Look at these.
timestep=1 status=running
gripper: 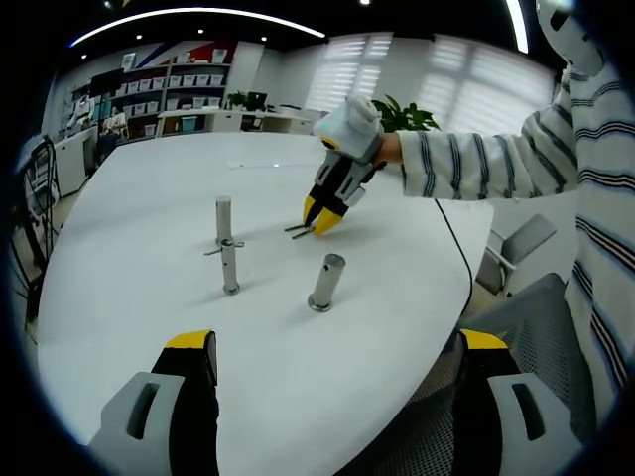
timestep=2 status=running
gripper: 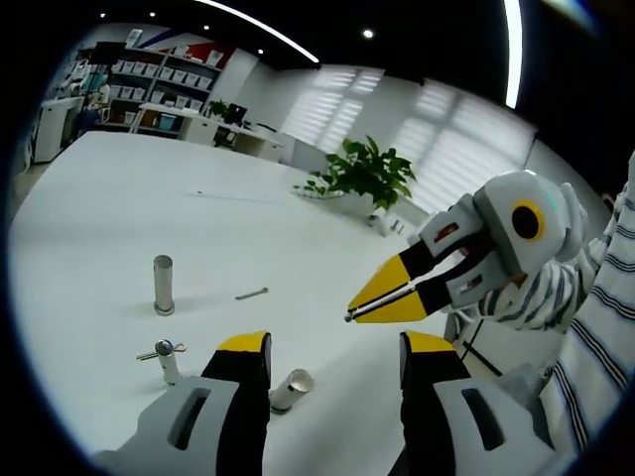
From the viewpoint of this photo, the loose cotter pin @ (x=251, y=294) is twenty-six centimetres away.
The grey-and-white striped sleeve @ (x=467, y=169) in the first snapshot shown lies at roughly twenty-six centimetres from the camera.
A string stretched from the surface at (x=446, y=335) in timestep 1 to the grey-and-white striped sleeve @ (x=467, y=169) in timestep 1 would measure twenty-four centimetres.
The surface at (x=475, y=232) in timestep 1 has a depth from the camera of sixty-two centimetres.
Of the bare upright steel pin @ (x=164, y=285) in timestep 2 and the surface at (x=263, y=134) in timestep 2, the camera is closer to the bare upright steel pin @ (x=164, y=285) in timestep 2.
